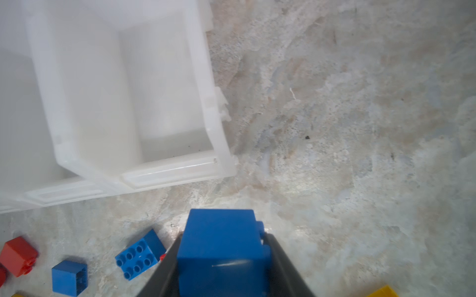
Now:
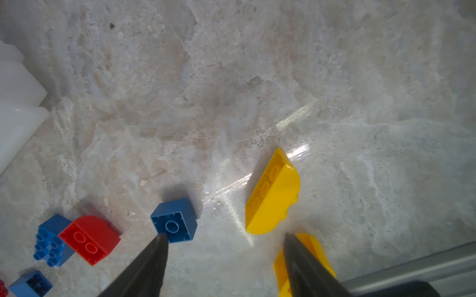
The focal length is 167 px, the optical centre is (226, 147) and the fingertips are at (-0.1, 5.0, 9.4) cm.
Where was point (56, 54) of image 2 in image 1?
[251, 128]
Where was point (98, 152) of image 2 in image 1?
[231, 205]
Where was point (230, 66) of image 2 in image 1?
[380, 209]
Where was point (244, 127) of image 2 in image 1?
[367, 254]
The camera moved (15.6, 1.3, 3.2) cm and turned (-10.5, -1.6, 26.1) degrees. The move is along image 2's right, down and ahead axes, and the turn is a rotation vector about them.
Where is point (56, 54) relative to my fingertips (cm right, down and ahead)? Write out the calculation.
Same point in image 1: (251, 128)
Lens distortion: small
With the camera's turn undone = (251, 128) rotated by (10.5, 1.6, -26.1) degrees = (238, 86)
Shift in x = 238 - 56 = 182 px
Pixels from centre = 238 - 226 = 12 px
Depth = (focal length * move right - pixels from centre * move ahead) / shift = (167 * 15.6 - 12 * 3.2) / 182 = (2605.2 - 38.4) / 182 = 2566.8 / 182 = 14.1 cm
Right of the camera ≈ -14.3 cm
Down from the camera ≈ -7.5 cm
From the fingertips = (right, down, depth) - fingertips = (-14.3, -7.5, 14.1) - (-0.1, 5.0, 9.4) = (-14.2, -12.5, 4.7) cm
Between the fingers? no
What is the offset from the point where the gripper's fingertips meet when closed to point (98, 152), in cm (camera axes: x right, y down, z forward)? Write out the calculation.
Same point in image 1: (231, 205)
Lens distortion: small
With the camera's turn undone = (231, 205) rotated by (10.5, 1.6, -26.1) degrees = (253, 165)
Shift in x = 253 - 98 = 155 px
Pixels from centre = 253 - 226 = 27 px
Depth = (focal length * move right - pixels from centre * move ahead) / shift = (167 * 15.6 - 27 * 3.2) / 155 = (2605.2 - 86.4) / 155 = 2518.8 / 155 = 16.3 cm
Right of the camera = (x - centre x) * depth / focal length = (98 - 226) * 16.3 / 167 = -12.5 cm
Down from the camera = (y - centre y) * depth / focal length = (152 - 147) * 16.3 / 167 = 0.5 cm
From the fingertips = (right, down, depth) - fingertips = (-12.5, 0.5, 16.3) - (-0.1, 5.0, 9.4) = (-12.4, -4.5, 6.9) cm
Between the fingers? no
